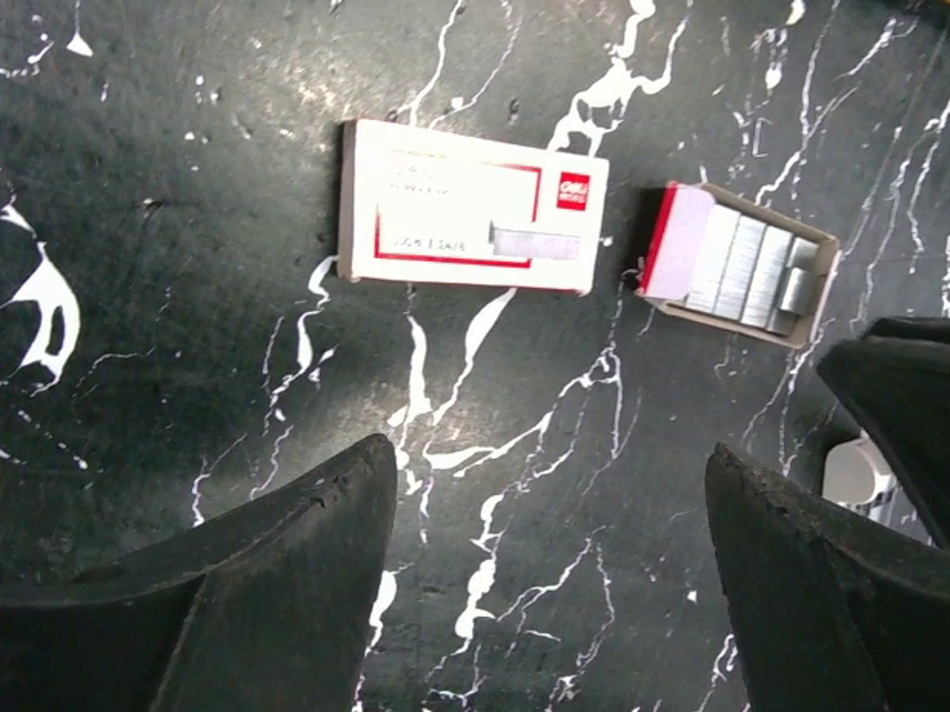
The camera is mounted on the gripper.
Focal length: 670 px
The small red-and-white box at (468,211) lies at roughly 168 millimeters from the camera.
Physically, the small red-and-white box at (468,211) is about 69 millimeters in length.
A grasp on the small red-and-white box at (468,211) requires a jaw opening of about 36 millimeters.
